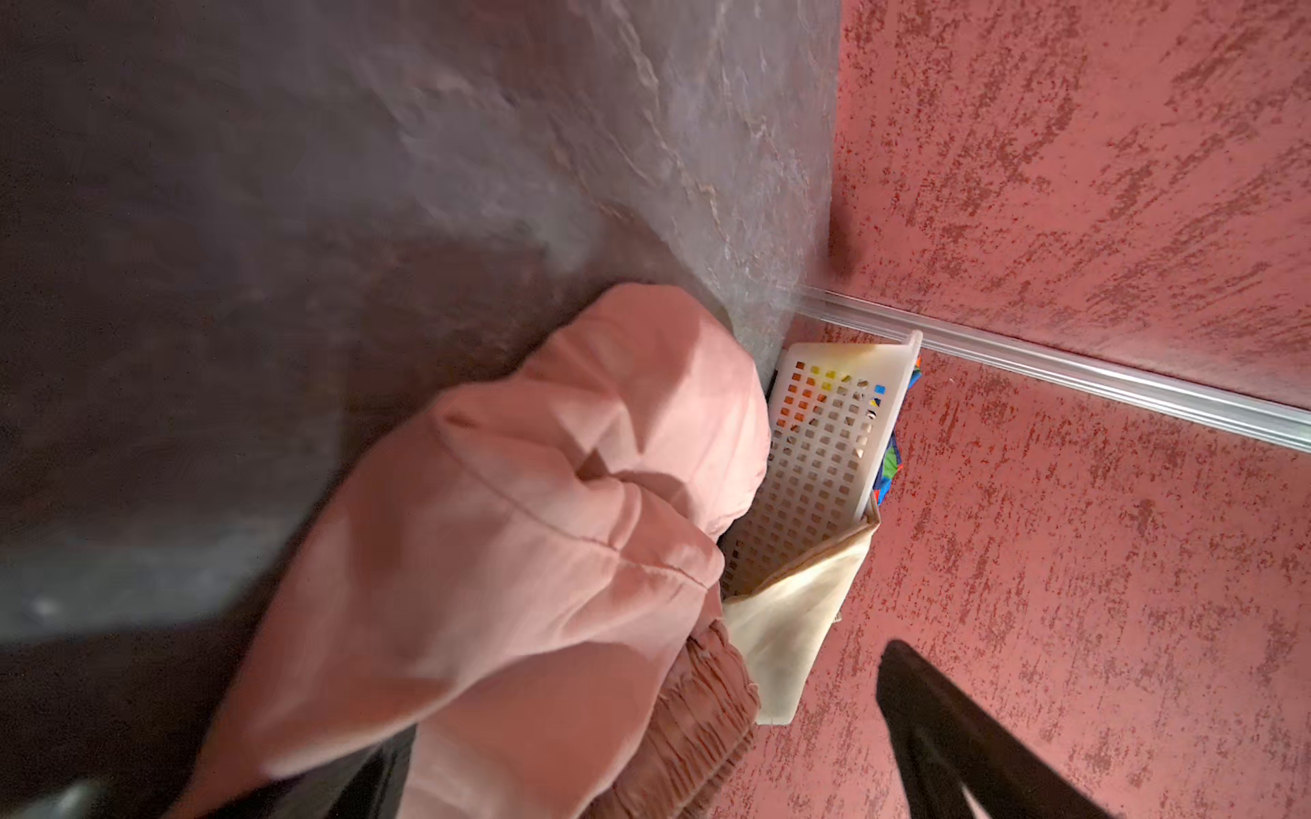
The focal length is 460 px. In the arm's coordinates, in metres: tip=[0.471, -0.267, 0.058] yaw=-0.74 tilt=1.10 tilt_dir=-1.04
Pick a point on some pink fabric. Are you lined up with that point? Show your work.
Pink fabric: pixel (621, 416)
Going straight down, the gripper lands at: (593, 640)
Gap right in the picture ≈ 0.031 m
Gap up in the picture ≈ 0.031 m
Picture right, in the arm's axes = (cos(yaw), sin(yaw)) = (cos(-0.74), sin(-0.74)) = (0.738, -0.674)
Picture up, in the arm's axes = (-sin(yaw), cos(yaw)) = (0.674, 0.738)
Move = gap right × picture right + gap up × picture up = 0.031 × (0.738, -0.674) + 0.031 × (0.674, 0.738) = (0.044, 0.002) m
Goal = tip + move = (0.471, -0.267) + (0.044, 0.002) = (0.515, -0.265) m
Distance to move = √(0.044² + 0.002²) = 0.044 m
Lined up (within 0.02 m)? 0.044 ≥ 0.02, so no
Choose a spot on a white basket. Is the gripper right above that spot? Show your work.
White basket: pixel (840, 385)
Going straight down, the gripper lands at: (593, 640)
Gap right in the picture ≈ 0.316 m
Gap up in the picture ≈ -0.150 m, ignoring height (the point only appears above the landing spot because of the viewpoint)
Picture right, in the arm's axes = (cos(yaw), sin(yaw)) = (cos(-0.74), sin(-0.74)) = (0.738, -0.674)
Picture up, in the arm's axes = (-sin(yaw), cos(yaw)) = (0.674, 0.738)
Move = gap right × picture right + gap up × picture up = 0.316 × (0.738, -0.674) + (-0.150) × (0.674, 0.738) = (0.132, -0.324) m
Goal = tip + move = (0.471, -0.267) + (0.132, -0.324) = (0.603, -0.591) m
Distance to move = √(0.132² + (-0.324)²) = 0.350 m
Lined up (within 0.02 m)? 0.350 ≥ 0.02, so no
